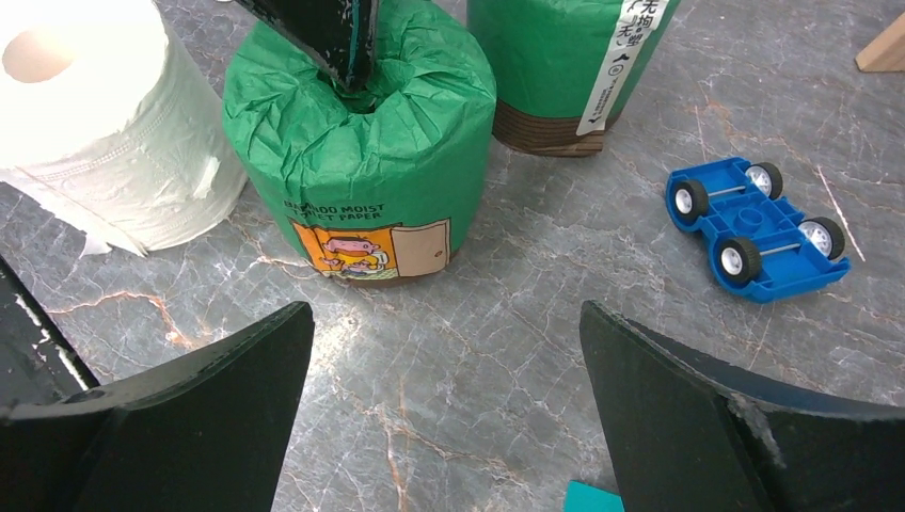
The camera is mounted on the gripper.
you're the gripper. is the blue toy car @ (774, 250) less than 90 millimetres from your fingertips?
Answer:
no
remaining fingertip advance to the bare white roll @ (117, 154)?
Answer:
86 millimetres
how much further does the gripper need to advance to be level with the mat-side green roll @ (366, 162)
Answer:
52 millimetres
The bare white roll @ (117, 154) is on the left or the right of the end effector?
Answer:
left
Relative to where the hand is now, is the mat-side green roll @ (366, 162) left or right?
Answer:
left
